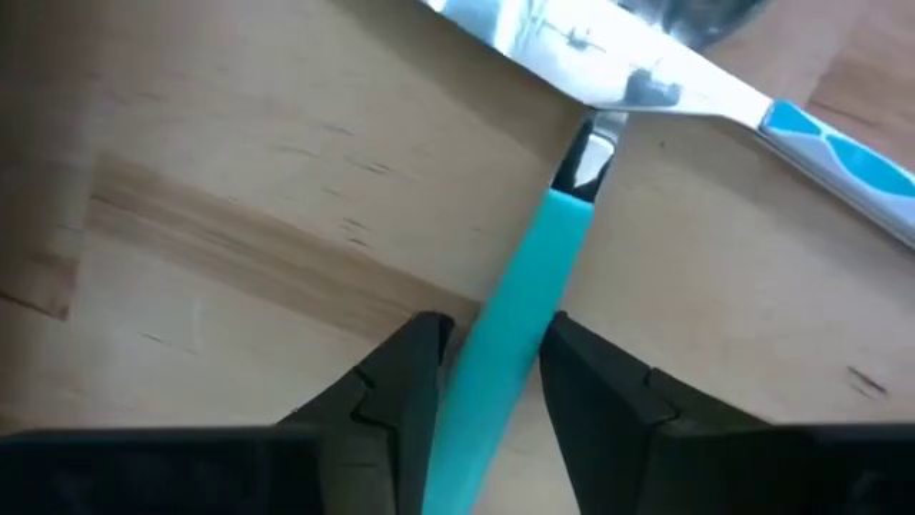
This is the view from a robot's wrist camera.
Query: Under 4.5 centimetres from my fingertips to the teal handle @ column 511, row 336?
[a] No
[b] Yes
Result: [b]
